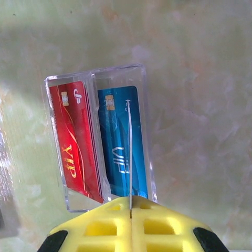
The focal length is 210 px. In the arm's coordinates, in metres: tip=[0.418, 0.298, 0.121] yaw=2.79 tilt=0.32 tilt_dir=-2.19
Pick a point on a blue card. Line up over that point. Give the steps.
Blue card: pixel (117, 142)
Going straight down, the gripper lands at: (123, 172)
Offset right in the picture ≈ -0.004 m
Offset up in the picture ≈ 0.020 m
Picture right, in the arm's axes = (cos(yaw), sin(yaw)) = (cos(2.79), sin(2.79)) = (-0.939, 0.344)
Picture up, in the arm's axes = (-sin(yaw), cos(yaw)) = (-0.344, -0.939)
Move = offset right × picture right + offset up × picture up = -0.004 × (-0.939, 0.344) + 0.020 × (-0.344, -0.939) = (-0.003, -0.020) m
New position = tip + move = (0.418, 0.298) + (-0.003, -0.020) = (0.415, 0.278) m
Length of the move = √((-0.003)² + (-0.020)²) = 0.02022 m
Lined up before moving (within 0.02 m)? 0.02022 ≥ 0.02, so no
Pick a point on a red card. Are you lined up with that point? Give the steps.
Red card: pixel (75, 142)
Going straight down, the gripper lands at: (123, 172)
Offset right in the picture ≈ -0.036 m
Offset up in the picture ≈ 0.017 m
Picture right, in the arm's axes = (cos(yaw), sin(yaw)) = (cos(2.79), sin(2.79)) = (-0.939, 0.344)
Picture up, in the arm's axes = (-sin(yaw), cos(yaw)) = (-0.344, -0.939)
Move = offset right × picture right + offset up × picture up = -0.036 × (-0.939, 0.344) + 0.017 × (-0.344, -0.939) = (0.028, -0.028) m
New position = tip + move = (0.418, 0.298) + (0.028, -0.028) = (0.446, 0.270) m
Length of the move = √(0.028² + (-0.028)²) = 0.040 m
Lined up (within 0.02 m)? 0.040 ≥ 0.02, so no
